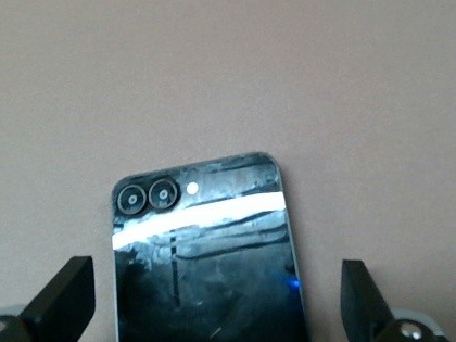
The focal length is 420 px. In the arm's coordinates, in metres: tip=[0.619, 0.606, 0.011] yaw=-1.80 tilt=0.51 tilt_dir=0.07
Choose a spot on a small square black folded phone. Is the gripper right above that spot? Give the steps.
Small square black folded phone: at (207, 289)
Where the gripper would land: (221, 269)
Gap right in the image ~ -0.004 m
Gap up in the image ~ -0.007 m
Image right, in the arm's axes = (cos(yaw), sin(yaw)) = (cos(-1.80), sin(-1.80)) = (-0.227, -0.974)
Image up, in the arm's axes = (-sin(yaw), cos(yaw)) = (0.974, -0.227)
Move = gap right * image right + gap up * image up = -0.004 * (-0.227, -0.974) + (-0.007) * (0.974, -0.227) = (-0.006, 0.005) m
Target = tip + move = (0.619, 0.606) + (-0.006, 0.005) = (0.613, 0.611) m
Length of the move = sqrt((-0.006)**2 + 0.005**2) = 0.008 m
Lined up (within 0.02 m)? 0.008 < 0.02, so yes
